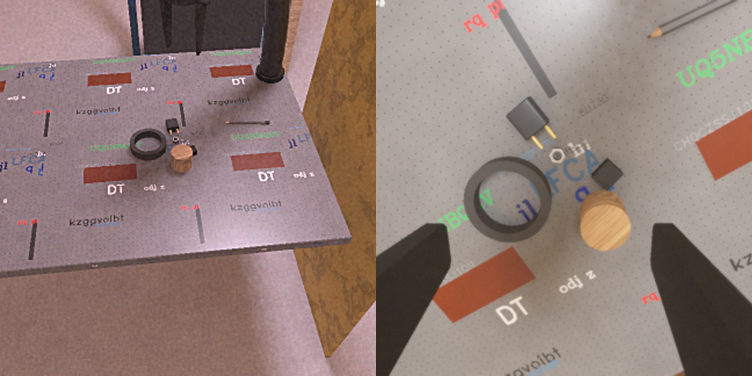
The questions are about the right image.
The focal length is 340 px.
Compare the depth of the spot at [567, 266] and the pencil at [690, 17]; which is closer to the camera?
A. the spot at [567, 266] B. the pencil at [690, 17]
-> B. the pencil at [690, 17]
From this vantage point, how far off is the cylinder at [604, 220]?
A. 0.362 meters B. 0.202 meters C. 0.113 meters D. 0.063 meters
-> A. 0.362 meters
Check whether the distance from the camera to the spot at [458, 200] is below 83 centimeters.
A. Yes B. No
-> A. Yes
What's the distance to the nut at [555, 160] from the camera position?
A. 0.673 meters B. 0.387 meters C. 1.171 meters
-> B. 0.387 meters
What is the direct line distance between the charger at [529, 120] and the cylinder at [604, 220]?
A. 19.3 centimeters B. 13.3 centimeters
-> B. 13.3 centimeters
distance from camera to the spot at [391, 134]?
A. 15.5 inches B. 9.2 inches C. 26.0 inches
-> A. 15.5 inches
